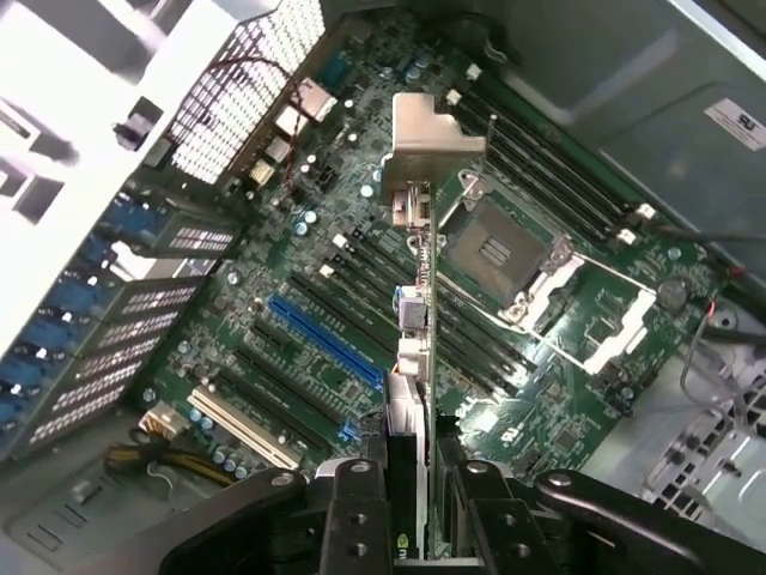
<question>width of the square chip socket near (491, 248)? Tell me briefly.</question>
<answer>Just about 4.8 cm.</answer>
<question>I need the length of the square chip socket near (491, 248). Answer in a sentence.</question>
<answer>It's 6.9 cm long.</answer>
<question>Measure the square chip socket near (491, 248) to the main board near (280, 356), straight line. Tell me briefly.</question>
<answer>About 16.0 cm.</answer>
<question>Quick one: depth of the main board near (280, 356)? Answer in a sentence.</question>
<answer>I'd estimate 32.0 cm.</answer>
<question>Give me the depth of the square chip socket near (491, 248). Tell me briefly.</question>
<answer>Looks like 31.6 cm.</answer>
